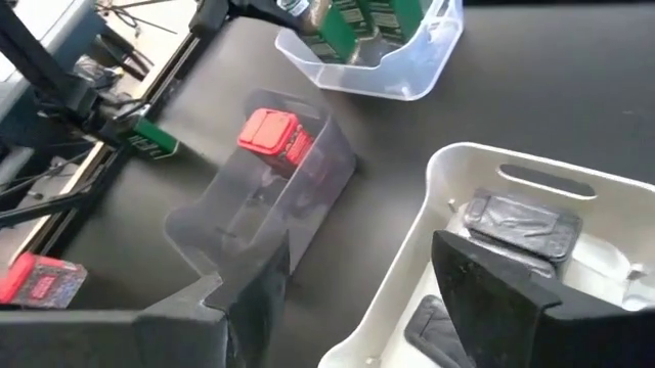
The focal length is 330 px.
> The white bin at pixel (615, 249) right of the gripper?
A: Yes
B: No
A
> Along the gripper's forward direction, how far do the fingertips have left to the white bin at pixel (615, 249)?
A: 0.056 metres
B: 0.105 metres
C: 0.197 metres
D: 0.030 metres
B
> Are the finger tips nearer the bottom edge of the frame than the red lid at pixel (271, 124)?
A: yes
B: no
A
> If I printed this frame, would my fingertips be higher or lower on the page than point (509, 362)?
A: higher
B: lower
A
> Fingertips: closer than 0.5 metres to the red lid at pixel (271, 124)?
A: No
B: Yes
B
